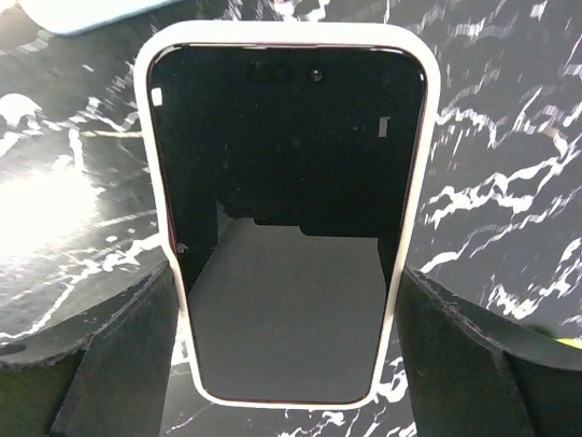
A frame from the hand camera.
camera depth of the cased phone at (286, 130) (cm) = 11
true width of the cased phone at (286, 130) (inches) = 3
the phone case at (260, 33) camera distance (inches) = 4
